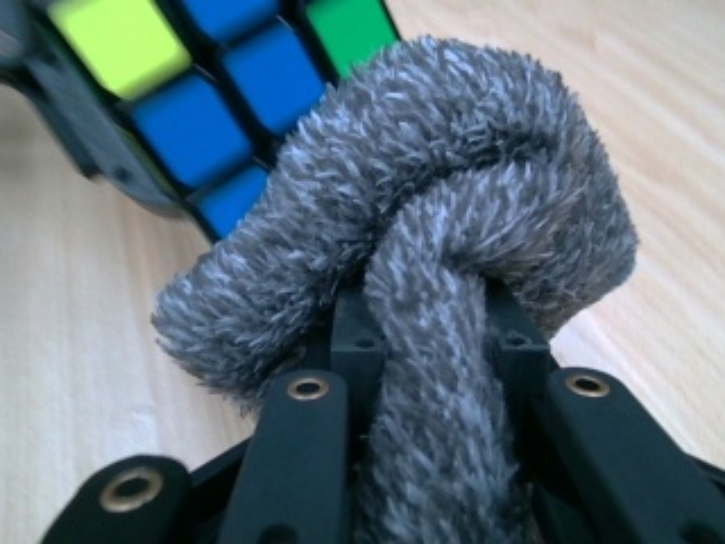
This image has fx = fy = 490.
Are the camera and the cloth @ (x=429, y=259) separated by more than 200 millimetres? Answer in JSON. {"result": false}
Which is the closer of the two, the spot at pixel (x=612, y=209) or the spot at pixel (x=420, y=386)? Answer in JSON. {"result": "spot at pixel (x=420, y=386)"}
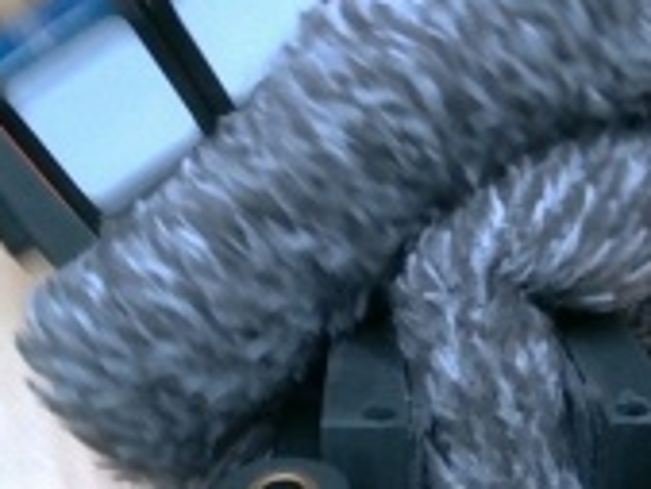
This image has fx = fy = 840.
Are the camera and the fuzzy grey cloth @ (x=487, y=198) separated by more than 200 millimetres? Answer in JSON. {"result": false}
